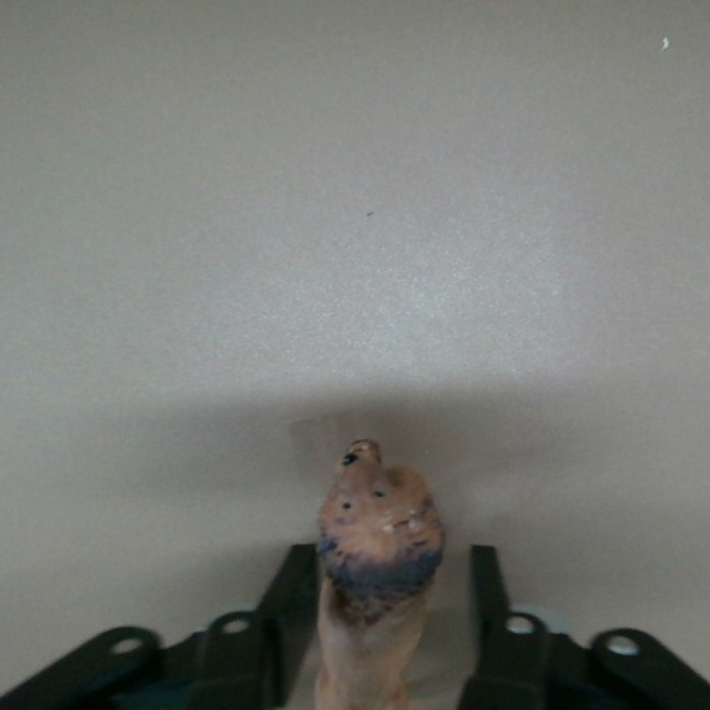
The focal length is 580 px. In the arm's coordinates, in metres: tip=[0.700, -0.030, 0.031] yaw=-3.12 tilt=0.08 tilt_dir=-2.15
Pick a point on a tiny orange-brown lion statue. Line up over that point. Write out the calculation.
Tiny orange-brown lion statue: at (377, 570)
Where the gripper would land: (391, 578)
Gap right in the picture ≈ -0.003 m
Gap up in the picture ≈ 0.012 m
Picture right, in the arm's axes = (cos(yaw), sin(yaw)) = (cos(-3.12), sin(-3.12)) = (-1.000, -0.022)
Picture up, in the arm's axes = (-sin(yaw), cos(yaw)) = (0.022, -1.000)
Move = gap right * picture right + gap up * picture up = -0.003 * (-1.000, -0.022) + 0.012 * (0.022, -1.000) = (0.003, -0.012) m
Goal = tip + move = (0.700, -0.030) + (0.003, -0.012) = (0.703, -0.042) m
Distance to move = sqrt(0.003^2 + (-0.012)^2) = 0.012 m
Lined up before moving (within 0.02 m)? 0.012 < 0.02, so yes
